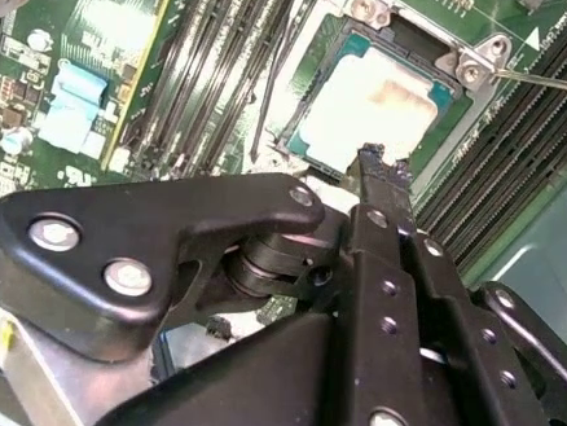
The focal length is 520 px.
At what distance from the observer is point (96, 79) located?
7.99 inches

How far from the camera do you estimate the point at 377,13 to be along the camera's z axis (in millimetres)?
177

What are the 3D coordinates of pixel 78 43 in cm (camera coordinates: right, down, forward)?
(-7.6, -6.3, 19.9)

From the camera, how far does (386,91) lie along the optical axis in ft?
0.62

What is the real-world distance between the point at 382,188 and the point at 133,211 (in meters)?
0.08

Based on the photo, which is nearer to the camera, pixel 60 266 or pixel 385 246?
pixel 60 266

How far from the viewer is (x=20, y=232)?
0.232 ft

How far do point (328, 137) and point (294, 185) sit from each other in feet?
0.29

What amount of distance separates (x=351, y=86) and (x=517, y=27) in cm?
6.3

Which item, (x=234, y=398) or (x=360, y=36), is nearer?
(x=234, y=398)

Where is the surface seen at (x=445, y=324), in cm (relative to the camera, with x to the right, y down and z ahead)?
(3.1, 2.1, 9.5)

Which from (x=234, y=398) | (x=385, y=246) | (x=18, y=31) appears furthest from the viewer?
(x=18, y=31)

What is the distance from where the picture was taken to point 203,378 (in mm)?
66

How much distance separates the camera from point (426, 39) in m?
0.18

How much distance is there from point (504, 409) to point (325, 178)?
15.0 cm

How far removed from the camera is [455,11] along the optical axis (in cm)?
17.8

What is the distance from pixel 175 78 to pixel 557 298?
0.554 ft

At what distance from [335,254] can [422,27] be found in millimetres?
106

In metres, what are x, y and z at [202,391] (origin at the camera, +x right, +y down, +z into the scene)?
(-0.010, 0.022, 0.064)

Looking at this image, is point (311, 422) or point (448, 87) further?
point (448, 87)

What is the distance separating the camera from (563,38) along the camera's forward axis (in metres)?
0.18

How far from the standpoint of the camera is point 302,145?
20.6cm

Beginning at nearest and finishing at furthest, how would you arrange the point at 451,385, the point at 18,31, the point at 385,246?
the point at 451,385 < the point at 385,246 < the point at 18,31
